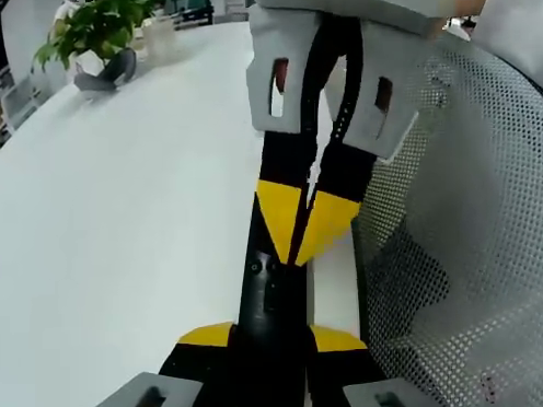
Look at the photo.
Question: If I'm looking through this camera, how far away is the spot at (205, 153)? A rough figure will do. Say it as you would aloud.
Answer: Twenty-three centimetres

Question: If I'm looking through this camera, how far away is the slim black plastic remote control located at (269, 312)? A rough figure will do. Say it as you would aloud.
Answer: Thirteen centimetres

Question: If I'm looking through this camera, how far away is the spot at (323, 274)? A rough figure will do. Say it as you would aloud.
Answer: Fifteen centimetres

